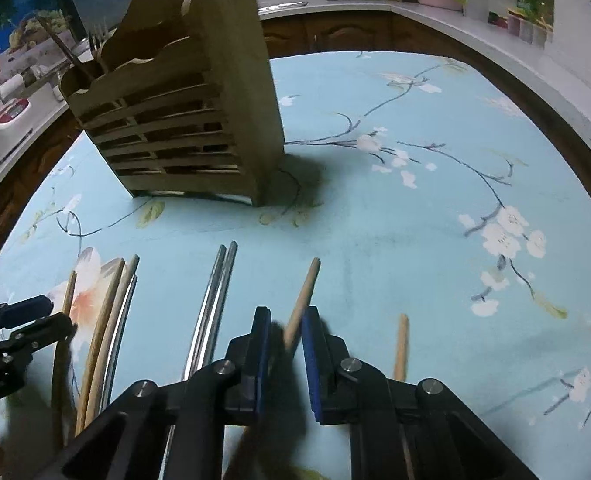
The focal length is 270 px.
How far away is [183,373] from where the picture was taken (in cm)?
11.7

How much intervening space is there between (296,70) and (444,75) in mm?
216

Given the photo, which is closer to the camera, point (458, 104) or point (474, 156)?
point (474, 156)

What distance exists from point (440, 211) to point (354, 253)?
6.5 cm

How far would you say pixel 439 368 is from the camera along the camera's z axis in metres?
0.100

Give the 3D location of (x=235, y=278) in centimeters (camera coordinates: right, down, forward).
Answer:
(-3.4, 2.1, 14.7)

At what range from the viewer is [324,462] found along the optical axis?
0.277 ft

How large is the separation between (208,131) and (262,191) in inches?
2.25

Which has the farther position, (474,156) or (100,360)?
(474,156)

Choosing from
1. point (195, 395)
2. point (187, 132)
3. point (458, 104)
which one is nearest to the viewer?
point (195, 395)

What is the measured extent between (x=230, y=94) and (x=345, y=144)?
11.0 cm

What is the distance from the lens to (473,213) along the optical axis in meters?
0.146

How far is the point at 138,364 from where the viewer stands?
122 mm

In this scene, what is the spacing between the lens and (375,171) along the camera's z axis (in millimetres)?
181

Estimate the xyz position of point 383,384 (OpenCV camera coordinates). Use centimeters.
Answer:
(2.6, 4.1, 6.7)

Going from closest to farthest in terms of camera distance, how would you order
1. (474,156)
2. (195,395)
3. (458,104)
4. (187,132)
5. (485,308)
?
(195,395) < (485,308) < (187,132) < (474,156) < (458,104)

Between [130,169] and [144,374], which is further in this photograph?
[130,169]

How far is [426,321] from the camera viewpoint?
0.115 m

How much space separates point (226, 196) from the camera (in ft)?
0.623

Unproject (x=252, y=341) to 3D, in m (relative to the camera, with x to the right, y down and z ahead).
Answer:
(-0.015, 0.036, 0.090)

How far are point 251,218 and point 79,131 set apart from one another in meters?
1.315

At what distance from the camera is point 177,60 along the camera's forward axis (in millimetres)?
100

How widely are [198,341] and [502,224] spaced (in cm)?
19.7
